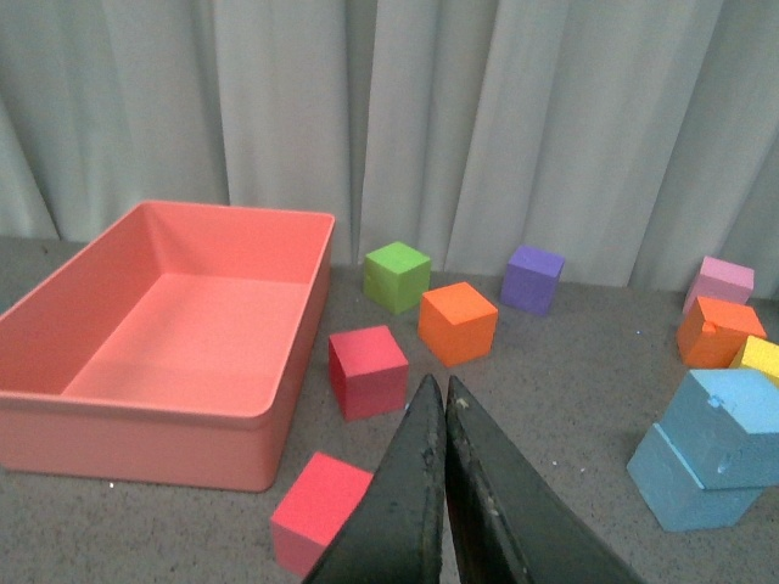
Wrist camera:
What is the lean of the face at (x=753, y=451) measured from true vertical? 0 degrees
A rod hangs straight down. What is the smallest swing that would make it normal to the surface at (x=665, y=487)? 88 degrees
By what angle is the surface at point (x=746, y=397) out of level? 2 degrees
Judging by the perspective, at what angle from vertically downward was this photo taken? 58 degrees
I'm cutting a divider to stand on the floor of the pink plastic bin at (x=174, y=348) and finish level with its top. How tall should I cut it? 10 centimetres
